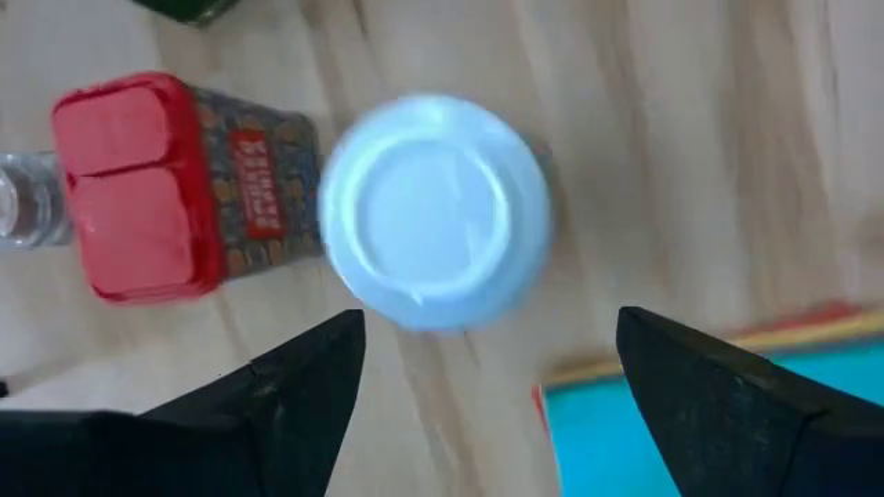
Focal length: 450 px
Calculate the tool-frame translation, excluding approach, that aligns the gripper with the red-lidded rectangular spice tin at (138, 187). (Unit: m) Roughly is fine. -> 0.10 left, 0.03 up
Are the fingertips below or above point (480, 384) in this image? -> above
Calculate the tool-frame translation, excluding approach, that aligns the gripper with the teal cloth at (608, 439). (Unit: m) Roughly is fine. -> 0.05 right, 0.07 down
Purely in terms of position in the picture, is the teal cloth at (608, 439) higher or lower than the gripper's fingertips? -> lower
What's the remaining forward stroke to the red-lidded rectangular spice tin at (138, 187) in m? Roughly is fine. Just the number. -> 0.03
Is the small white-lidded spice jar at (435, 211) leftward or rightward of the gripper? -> left
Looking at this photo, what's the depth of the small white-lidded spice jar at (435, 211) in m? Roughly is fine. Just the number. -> 0.11
